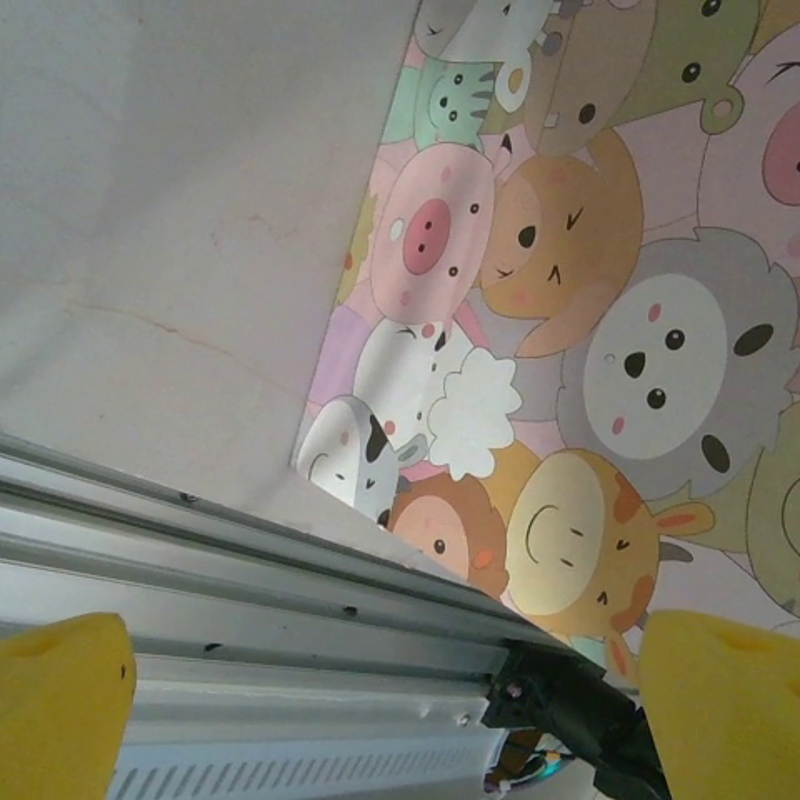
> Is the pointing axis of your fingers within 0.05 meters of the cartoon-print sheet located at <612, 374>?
No.
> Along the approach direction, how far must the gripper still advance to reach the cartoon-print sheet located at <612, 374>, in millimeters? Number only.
101
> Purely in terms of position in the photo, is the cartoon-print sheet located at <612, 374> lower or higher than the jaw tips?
Higher.
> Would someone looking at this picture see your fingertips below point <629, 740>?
No.
